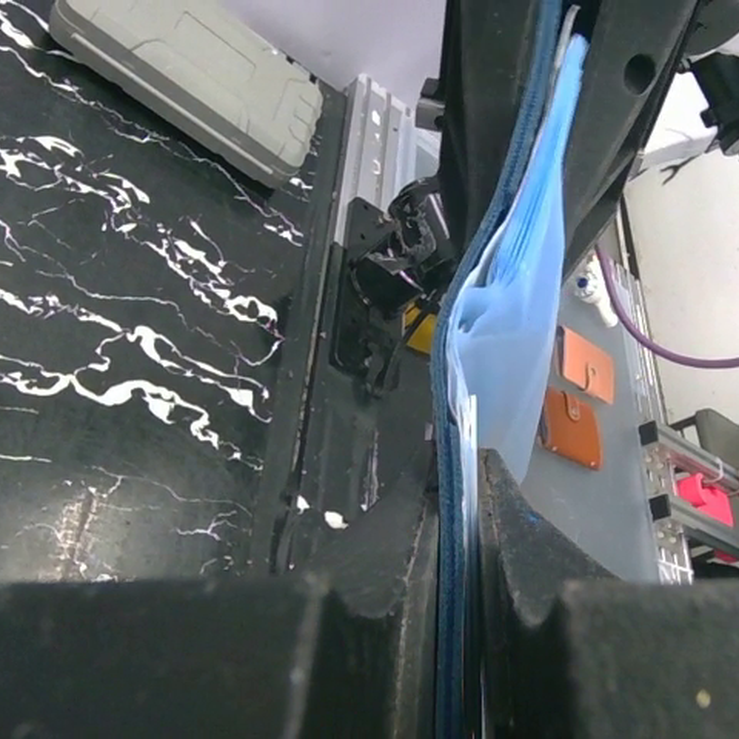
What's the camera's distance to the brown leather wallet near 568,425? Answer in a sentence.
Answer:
The brown leather wallet near 568,425 appears at a camera distance of 0.765 m.
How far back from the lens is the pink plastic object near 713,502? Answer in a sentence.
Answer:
The pink plastic object near 713,502 sits 0.978 m from the camera.
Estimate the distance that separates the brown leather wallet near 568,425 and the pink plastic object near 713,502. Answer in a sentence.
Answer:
Measured in 3D, the distance from the brown leather wallet near 568,425 to the pink plastic object near 713,502 is 0.350 m.
